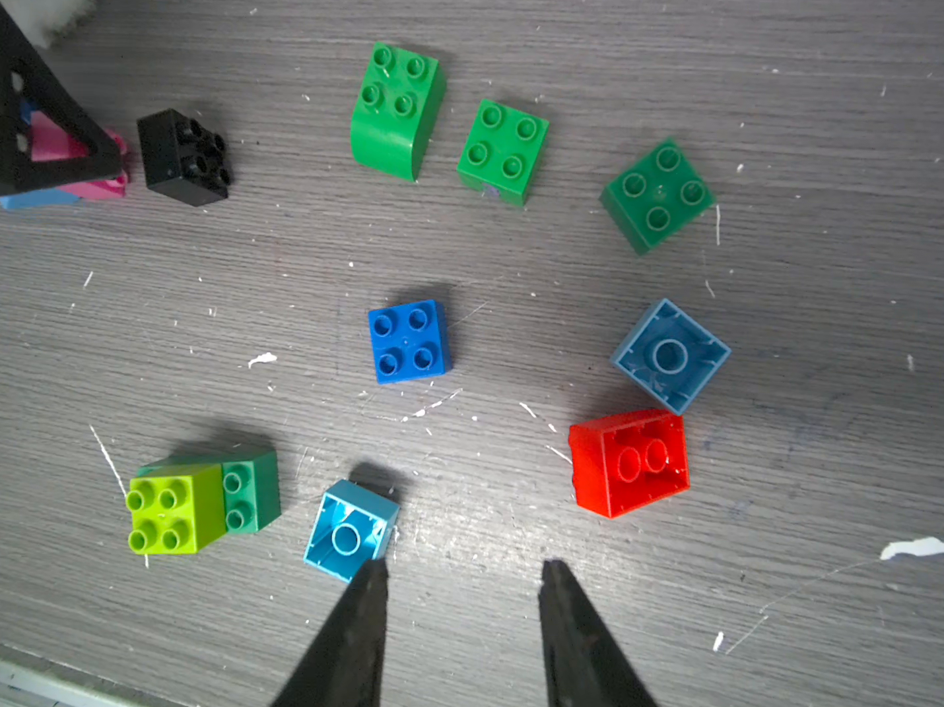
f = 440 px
Would a line sliding down from the top of the photo reach the blue brick at [356, 518] before the green brick at [505, 136]?

no

Would sliding the green brick at [505, 136] rightward in the image start closing the horizontal gap to the blue square at [669, 353]?

yes

Seen from the camera, to align the gripper with the blue brick at [356, 518], should I move the blue brick at [356, 518] left or right?

right

Sweeping your eyes right to left across the picture, which one do you see second, the blue brick at [356, 518] or the green brick at [505, 136]?

the blue brick

If the blue square at [669, 353] switched sides relative to the gripper, would it end up on the camera's right?

no

Plotting raw top-origin pixel (x, y) centers on a standard y-up chart, which point sits nearer the chart's top, the blue square at [669, 353] or the blue brick at [356, 518]?

the blue brick

